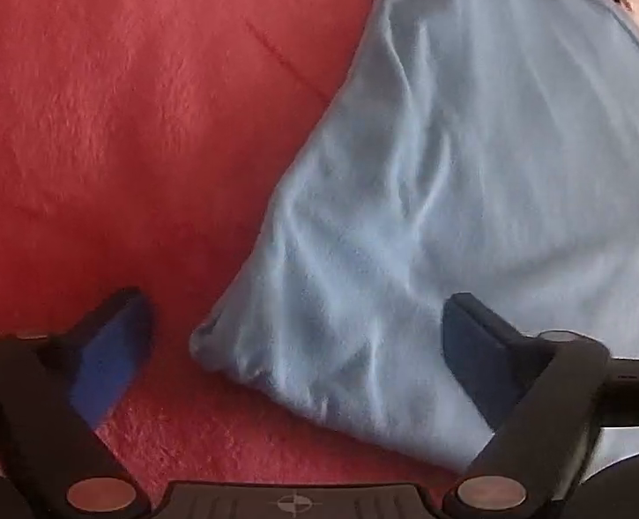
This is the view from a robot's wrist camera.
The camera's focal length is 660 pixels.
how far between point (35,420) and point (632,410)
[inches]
The distance is about 3.3 in.
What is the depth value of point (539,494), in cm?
6.7 cm from the camera.
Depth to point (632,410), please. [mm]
It's roughly 91 mm from the lens.
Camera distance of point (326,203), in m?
It's roughly 0.183 m from the lens.
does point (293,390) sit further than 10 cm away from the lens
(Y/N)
Y.
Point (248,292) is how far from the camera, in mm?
157 mm or so.
